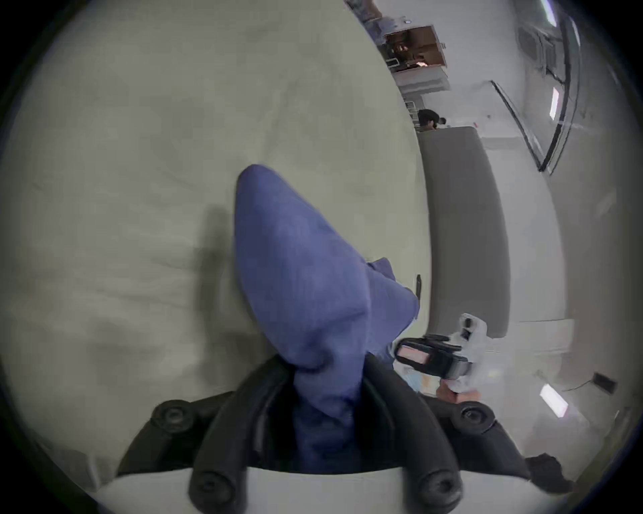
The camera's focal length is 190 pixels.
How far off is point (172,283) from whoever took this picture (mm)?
106 millimetres

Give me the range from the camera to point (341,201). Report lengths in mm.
274 millimetres

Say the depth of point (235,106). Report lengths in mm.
138 millimetres

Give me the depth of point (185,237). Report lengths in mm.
114 millimetres

